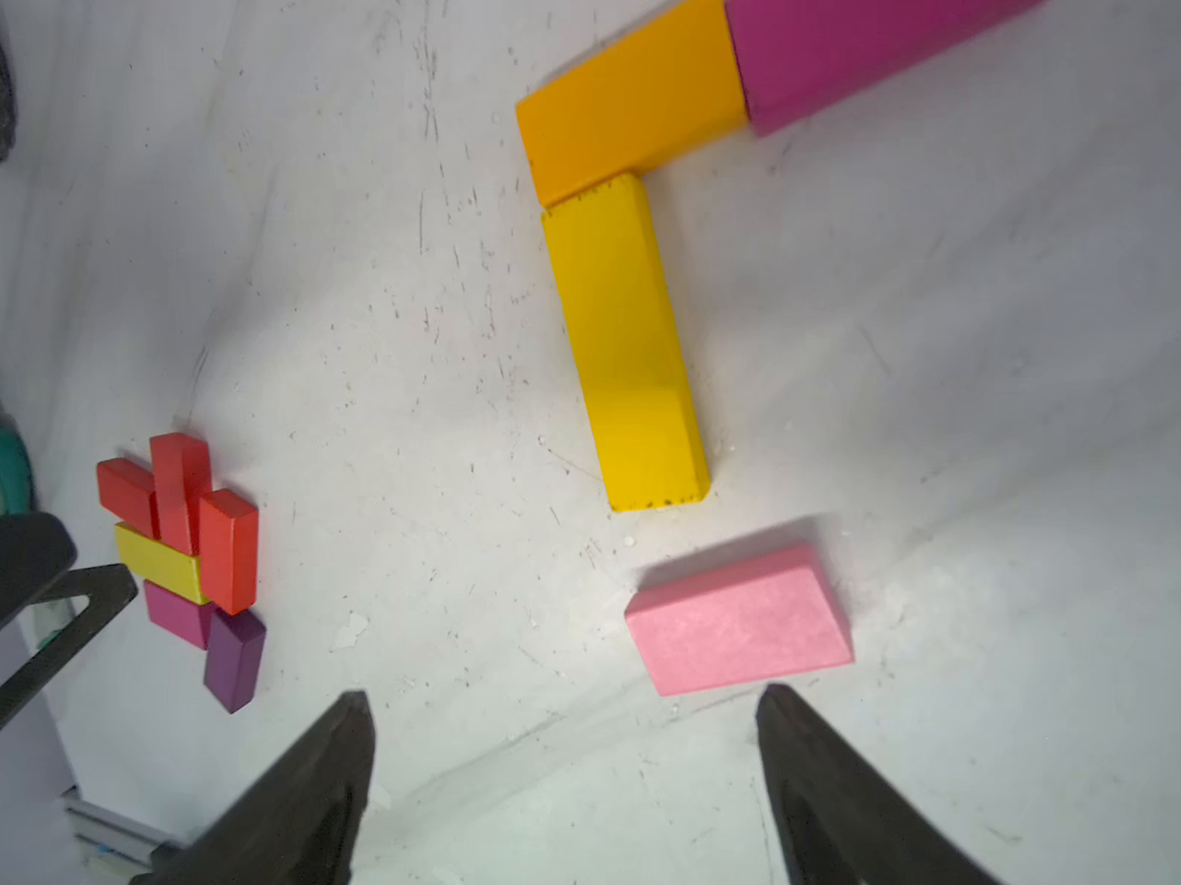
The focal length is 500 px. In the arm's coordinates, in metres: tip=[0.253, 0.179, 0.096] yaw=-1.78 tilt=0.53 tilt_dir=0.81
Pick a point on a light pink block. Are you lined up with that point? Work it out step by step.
Light pink block: at (749, 622)
Spot straight below the gripper: (674, 550)
Error right in the picture ~ 0.026 m
Error up in the picture ~ -0.011 m
Picture right, in the arm's axes = (cos(yaw), sin(yaw)) = (cos(-1.78), sin(-1.78)) = (-0.208, -0.978)
Picture up, in the arm's axes = (-sin(yaw), cos(yaw)) = (0.978, -0.208)
Move = error right * picture right + error up * picture up = 0.026 * (-0.208, -0.978) + (-0.011) * (0.978, -0.208) = (-0.016, -0.023) m
New position = tip + move = (0.253, 0.179) + (-0.016, -0.023) = (0.237, 0.156) m
Length of the move = sqrt((-0.016)**2 + (-0.023)**2) = 0.028 m
Lined up (within 0.02 m)? 0.028 >= 0.02, so no
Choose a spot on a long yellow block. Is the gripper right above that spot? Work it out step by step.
Long yellow block: at (601, 241)
Spot straight below the gripper: (674, 550)
Error right in the picture ~ -0.021 m
Error up in the picture ~ 0.092 m
Picture right, in the arm's axes = (cos(yaw), sin(yaw)) = (cos(-1.78), sin(-1.78)) = (-0.208, -0.978)
Picture up, in the arm's axes = (-sin(yaw), cos(yaw)) = (0.978, -0.208)
Move = error right * picture right + error up * picture up = -0.021 * (-0.208, -0.978) + 0.092 * (0.978, -0.208) = (0.094, 0.001) m
New position = tip + move = (0.253, 0.179) + (0.094, 0.001) = (0.347, 0.180) m
Length of the move = sqrt(0.094**2 + 0.001**2) = 0.094 m
Lined up (within 0.02 m)? 0.094 >= 0.02, so no
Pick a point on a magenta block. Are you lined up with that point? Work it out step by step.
Magenta block: at (813, 47)
Spot straight below the gripper: (674, 550)
Error right in the picture ~ 0.030 m
Error up in the picture ~ 0.127 m
Picture right, in the arm's axes = (cos(yaw), sin(yaw)) = (cos(-1.78), sin(-1.78)) = (-0.208, -0.978)
Picture up, in the arm's axes = (-sin(yaw), cos(yaw)) = (0.978, -0.208)
Move = error right * picture right + error up * picture up = 0.030 * (-0.208, -0.978) + 0.127 * (0.978, -0.208) = (0.118, -0.056) m
New position = tip + move = (0.253, 0.179) + (0.118, -0.056) = (0.371, 0.123) m
Length of the move = sqrt(0.118**2 + (-0.056)**2) = 0.131 m
Lined up (within 0.02 m)? 0.131 >= 0.02, so no
